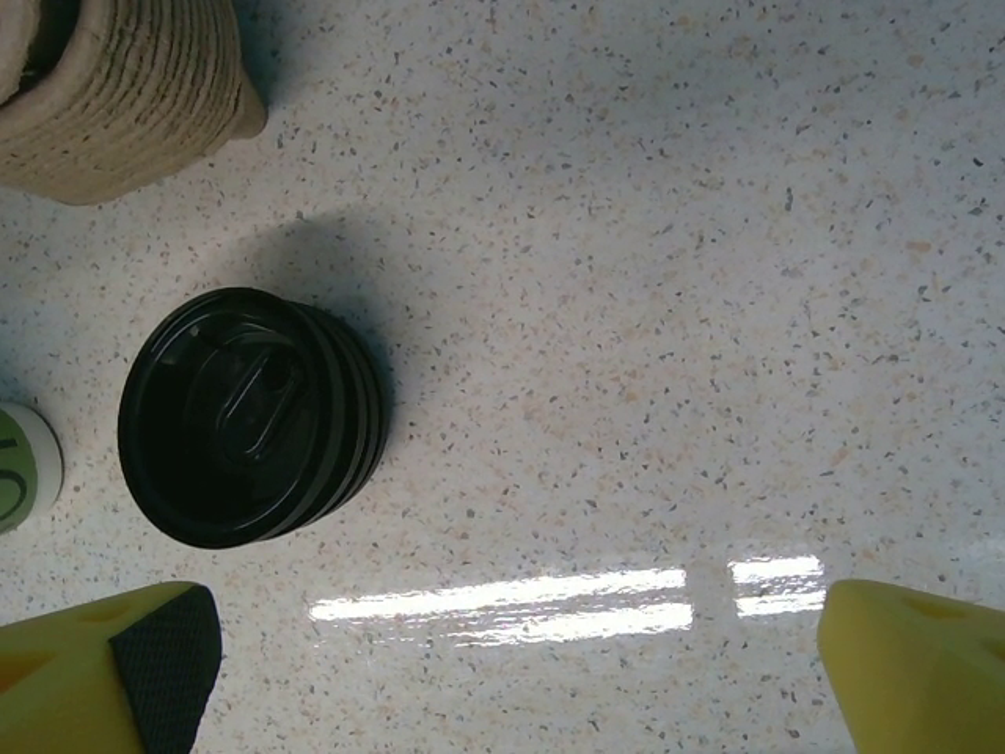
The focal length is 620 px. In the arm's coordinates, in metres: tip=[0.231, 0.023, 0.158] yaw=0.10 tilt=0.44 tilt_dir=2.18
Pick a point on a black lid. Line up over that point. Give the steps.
Black lid: pixel (231, 415)
Going straight down, the gripper lands at: (598, 442)
Offset right in the picture ≈ -0.130 m
Offset up in the picture ≈ 0.013 m
Picture right, in the arm's axes = (cos(yaw), sin(yaw)) = (cos(0.10), sin(0.10)) = (0.995, 0.100)
Picture up, in the arm's axes = (-sin(yaw), cos(yaw)) = (-0.100, 0.995)
Move = offset right * picture right + offset up * picture up = -0.130 * (0.995, 0.100) + 0.013 * (-0.100, 0.995) = (-0.131, 0.000) m
Target = tip + move = (0.231, 0.023) + (-0.131, 0.000) = (0.100, 0.023) m
Length of the move = sqrt((-0.131)^2 + 0.000^2) = 0.131 m
Already lined up (within 0.02 m)? 0.131 >= 0.02, so no
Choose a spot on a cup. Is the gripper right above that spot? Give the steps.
Cup: pixel (29, 448)
Going straight down, the gripper lands at: (598, 442)
Offset right in the picture ≈ -0.267 m
Offset up in the picture ≈ -0.009 m
Picture right, in the arm's axes = (cos(yaw), sin(yaw)) = (cos(0.10), sin(0.10)) = (0.995, 0.100)
Picture up, in the arm's axes = (-sin(yaw), cos(yaw)) = (-0.100, 0.995)
Move = offset right * picture right + offset up * picture up = -0.267 * (0.995, 0.100) + (-0.009) * (-0.100, 0.995) = (-0.265, -0.036) m
Target = tip + move = (0.231, 0.023) + (-0.265, -0.036) = (-0.034, -0.013) m
Length of the move = sqrt((-0.265)^2 + (-0.036)^2) = 0.267 m
Lined up (within 0.02 m)? 0.267 >= 0.02, so no
